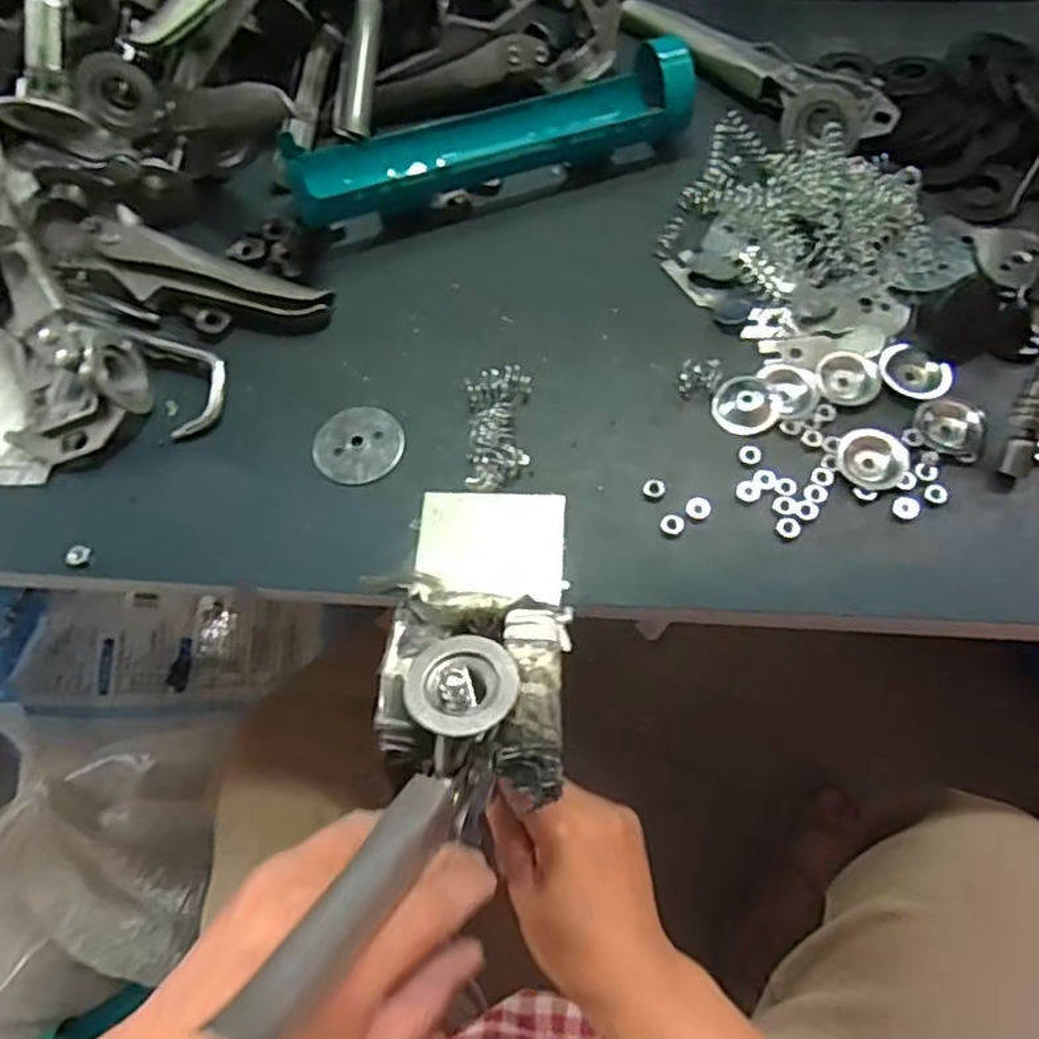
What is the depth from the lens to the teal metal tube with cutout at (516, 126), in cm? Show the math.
Opposite edges: (293, 200), (698, 81)
Physical span across the line of sight ≈ 25.6 cm
Span in the image = sqrt((698 - 293)^2 + (200 - 81)^2) = 422 px
Focal length ≈ 750 px
Depth = focal length * physical span / span in the image = 750 * 25.6 / 422 = 45.5 cm
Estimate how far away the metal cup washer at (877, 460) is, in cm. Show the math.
Opposite edges: (835, 460), (911, 460)
Physical span across the line of sight ≈ 3.8 cm
Span in the image = 911 - 835 = 76 px
Depth = focal length * physical span / span in the image = 750 * 3.8 / 76 = 37.5 cm
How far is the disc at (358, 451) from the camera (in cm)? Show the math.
Opposite edges: (311, 446), (405, 446)
Physical span across the line of sight ≈ 5.0 cm
Span in the image = 405 - 311 = 94 px
Depth = focal length * physical span / span in the image = 750 * 5.0 / 94 = 39.9 cm
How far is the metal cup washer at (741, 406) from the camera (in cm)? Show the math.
Opposite edges: (710, 406), (781, 406)
Physical span across the line of sight ≈ 3.7 cm
Span in the image = 781 - 710 = 71 px
Depth = focal length * physical span / span in the image = 750 * 3.7 / 71 = 39.1 cm
